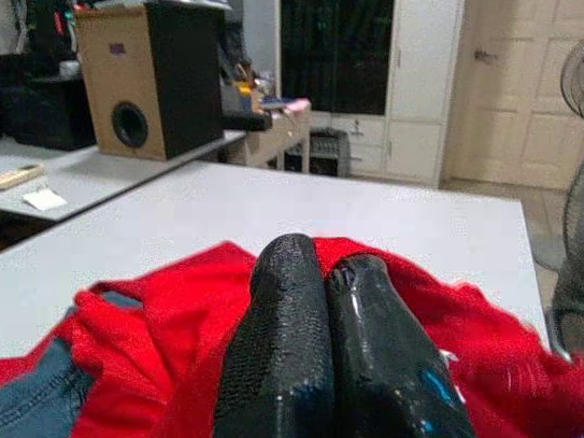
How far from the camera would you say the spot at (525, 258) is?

I'd estimate 0.609 m.

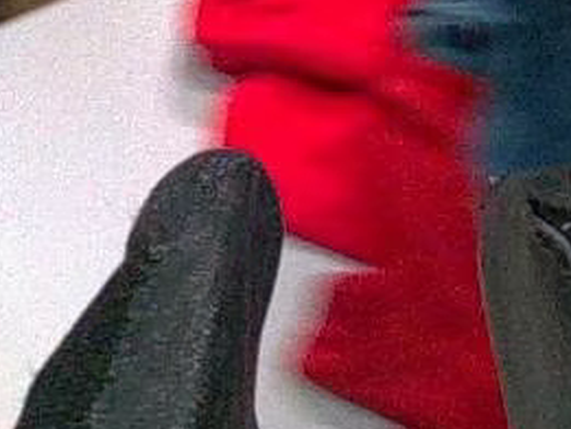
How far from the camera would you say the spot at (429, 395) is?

I'd estimate 0.246 m.

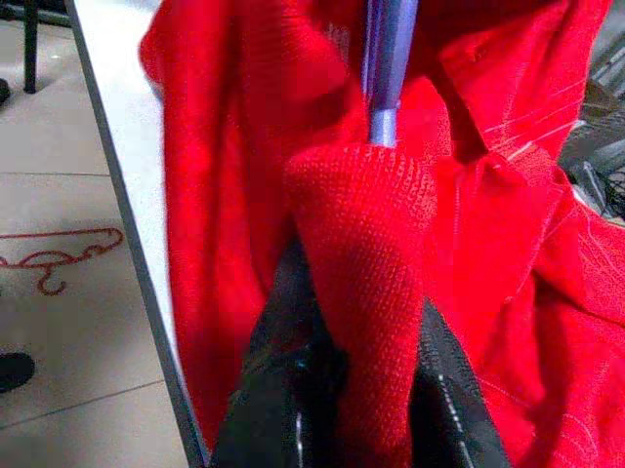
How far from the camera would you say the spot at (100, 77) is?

I'd estimate 0.259 m.

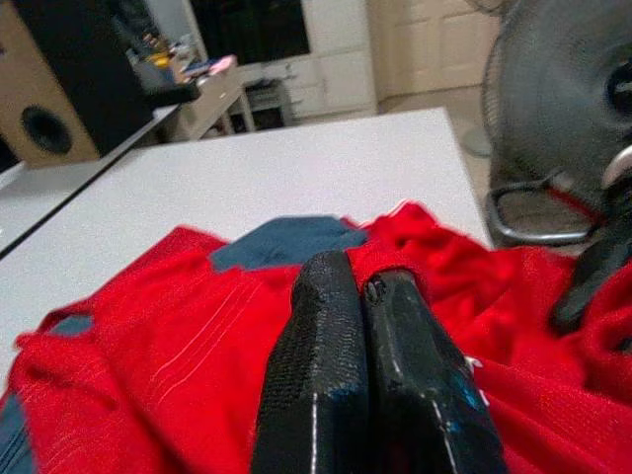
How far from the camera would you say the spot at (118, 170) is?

I'd estimate 0.831 m.

